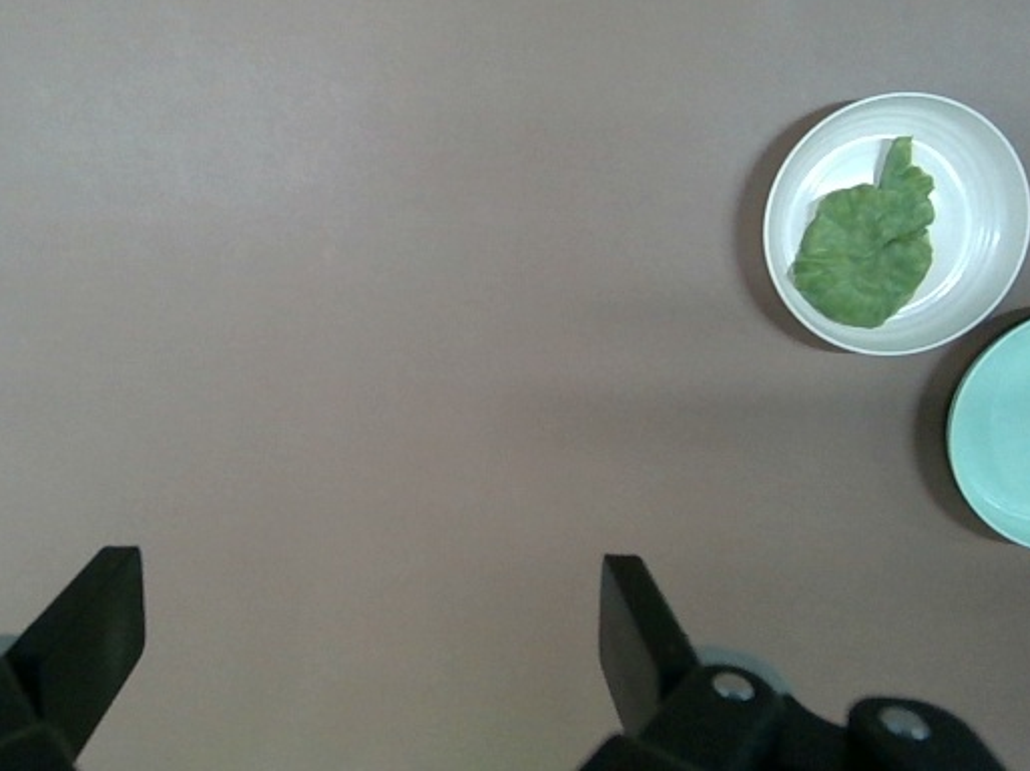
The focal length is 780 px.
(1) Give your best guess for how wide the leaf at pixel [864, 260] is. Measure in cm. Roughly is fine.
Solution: about 12cm
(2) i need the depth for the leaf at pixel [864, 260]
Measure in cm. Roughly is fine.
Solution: about 59cm
